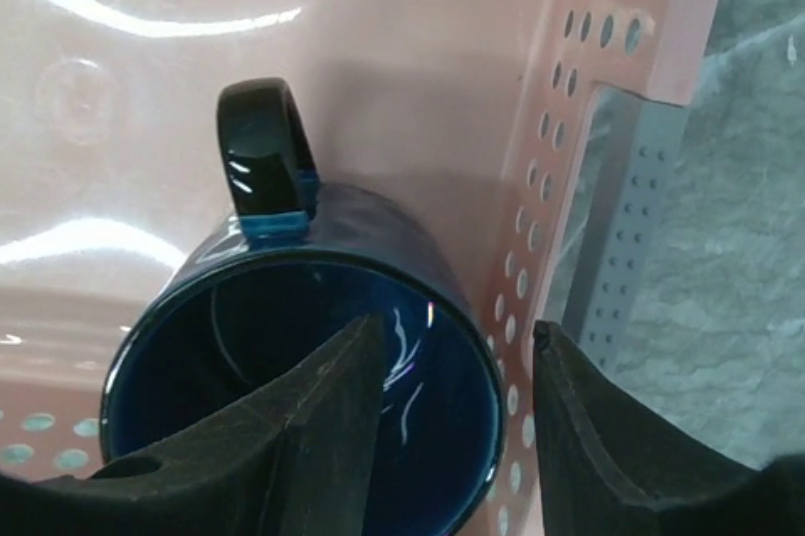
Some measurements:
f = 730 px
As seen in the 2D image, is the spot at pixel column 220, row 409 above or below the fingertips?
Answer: Below.
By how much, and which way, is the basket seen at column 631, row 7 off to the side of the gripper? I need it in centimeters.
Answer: 3.9 centimeters right.
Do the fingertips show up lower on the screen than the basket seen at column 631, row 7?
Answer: Yes.
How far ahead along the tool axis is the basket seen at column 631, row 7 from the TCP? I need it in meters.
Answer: 0.065 meters.
